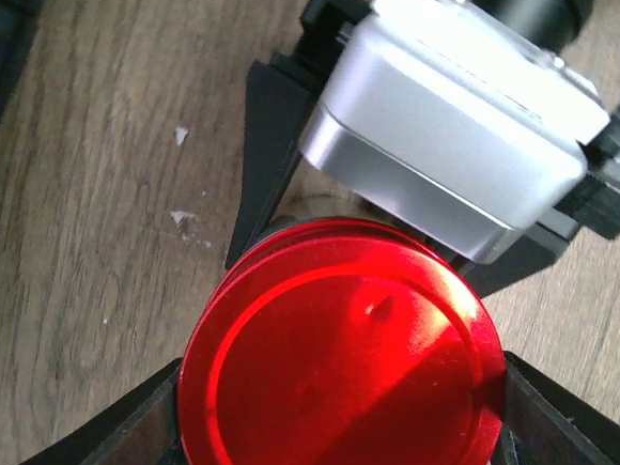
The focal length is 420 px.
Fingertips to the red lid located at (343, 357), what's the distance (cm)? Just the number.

1.9

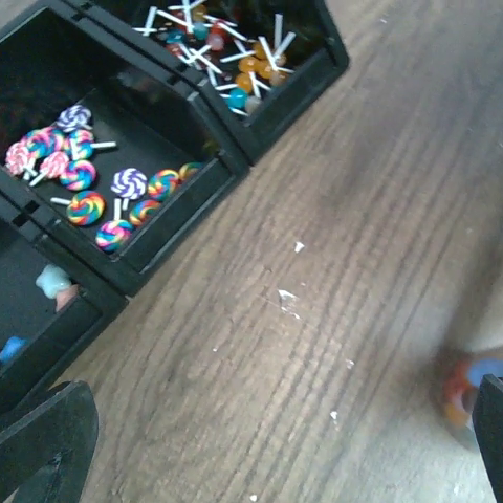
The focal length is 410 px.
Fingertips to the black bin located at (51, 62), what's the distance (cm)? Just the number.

32.4

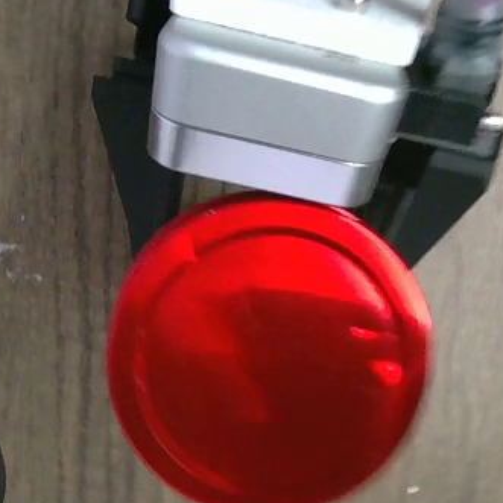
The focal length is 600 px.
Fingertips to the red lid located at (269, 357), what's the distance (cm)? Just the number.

2.2

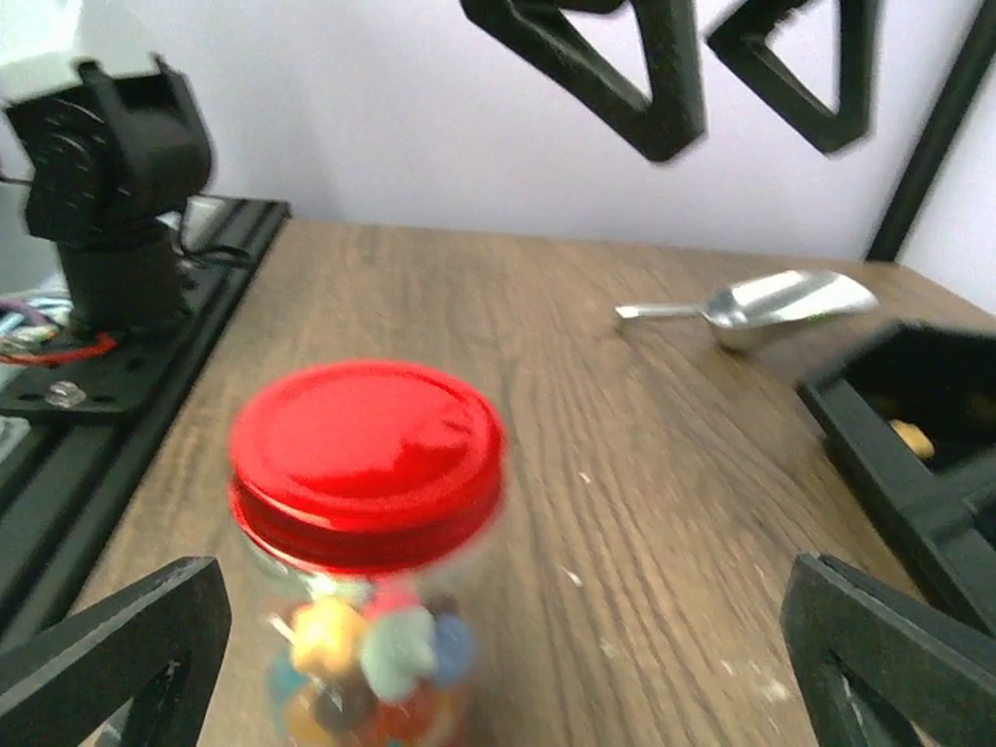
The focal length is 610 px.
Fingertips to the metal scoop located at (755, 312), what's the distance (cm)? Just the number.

40.9

